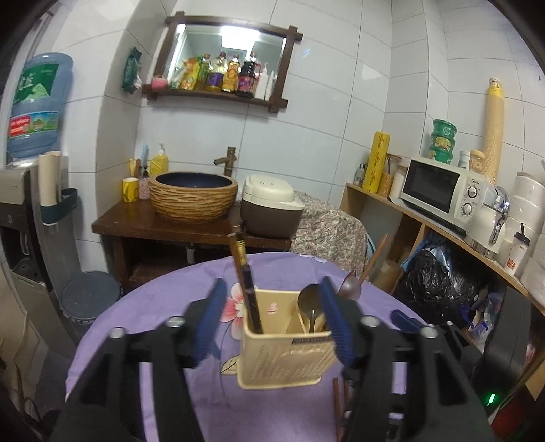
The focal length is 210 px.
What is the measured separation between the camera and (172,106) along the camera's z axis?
0.863 m

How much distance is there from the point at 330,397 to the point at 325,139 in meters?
1.216

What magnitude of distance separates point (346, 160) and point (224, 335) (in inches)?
47.83

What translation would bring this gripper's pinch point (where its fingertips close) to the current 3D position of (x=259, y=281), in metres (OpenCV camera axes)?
(-0.032, 0.094, 0.367)

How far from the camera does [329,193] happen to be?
1290 mm

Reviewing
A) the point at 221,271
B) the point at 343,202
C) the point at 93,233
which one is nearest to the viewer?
the point at 221,271

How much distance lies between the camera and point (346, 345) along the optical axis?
7.0 cm

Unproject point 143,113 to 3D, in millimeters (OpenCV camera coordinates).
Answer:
(-686, -609, 831)

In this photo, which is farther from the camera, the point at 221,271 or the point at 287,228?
the point at 287,228

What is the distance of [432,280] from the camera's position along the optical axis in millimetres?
599

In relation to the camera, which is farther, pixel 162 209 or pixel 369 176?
pixel 369 176

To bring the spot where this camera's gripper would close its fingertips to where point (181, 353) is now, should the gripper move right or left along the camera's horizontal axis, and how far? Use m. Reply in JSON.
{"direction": "left", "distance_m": 0.033}

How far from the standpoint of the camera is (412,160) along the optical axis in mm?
862

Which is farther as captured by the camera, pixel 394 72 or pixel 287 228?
pixel 394 72

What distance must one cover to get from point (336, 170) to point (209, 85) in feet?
2.896

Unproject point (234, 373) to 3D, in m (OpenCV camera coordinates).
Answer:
(-0.061, 0.228, 0.265)

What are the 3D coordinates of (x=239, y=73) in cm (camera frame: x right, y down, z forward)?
(-16.4, -75.2, 80.3)

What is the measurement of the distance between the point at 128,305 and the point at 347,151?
1.321m

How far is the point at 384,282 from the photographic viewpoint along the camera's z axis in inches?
41.15

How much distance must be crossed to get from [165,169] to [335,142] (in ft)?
3.228

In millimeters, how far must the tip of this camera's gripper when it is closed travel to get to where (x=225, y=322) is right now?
288

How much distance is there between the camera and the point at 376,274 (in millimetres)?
1119

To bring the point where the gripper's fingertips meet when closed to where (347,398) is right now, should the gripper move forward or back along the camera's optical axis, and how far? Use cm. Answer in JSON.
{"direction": "forward", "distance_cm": 10.4}

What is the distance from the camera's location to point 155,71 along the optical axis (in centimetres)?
73.1

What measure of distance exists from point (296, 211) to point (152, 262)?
727 mm

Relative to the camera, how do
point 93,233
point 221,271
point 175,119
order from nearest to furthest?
1. point 221,271
2. point 93,233
3. point 175,119

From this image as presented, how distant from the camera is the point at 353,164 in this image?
1.240 metres
